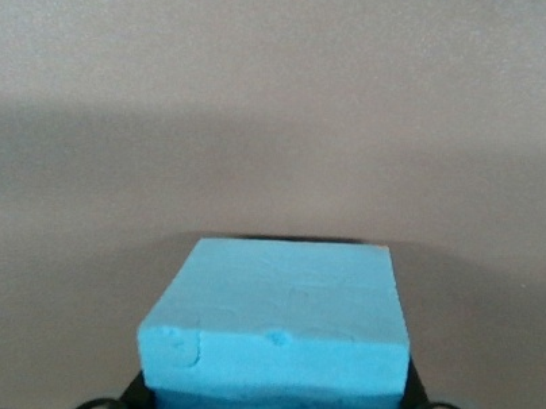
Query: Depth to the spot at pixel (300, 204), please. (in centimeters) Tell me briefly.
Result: In this image, the depth of the spot at pixel (300, 204) is roughly 18.5 cm.
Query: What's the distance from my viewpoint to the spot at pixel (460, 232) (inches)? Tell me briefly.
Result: In camera coordinates, the spot at pixel (460, 232) has a depth of 7.2 in.
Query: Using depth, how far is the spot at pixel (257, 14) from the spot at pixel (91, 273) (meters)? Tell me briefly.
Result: From the spot at pixel (257, 14) to the spot at pixel (91, 273) it is 0.110 m.
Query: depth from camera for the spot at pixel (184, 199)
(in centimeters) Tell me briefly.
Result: The spot at pixel (184, 199) is at a depth of 18.8 cm.
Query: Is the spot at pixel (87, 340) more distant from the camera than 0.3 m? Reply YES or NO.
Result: NO
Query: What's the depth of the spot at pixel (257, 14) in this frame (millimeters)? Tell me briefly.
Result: The estimated depth of the spot at pixel (257, 14) from the camera is 169 mm.
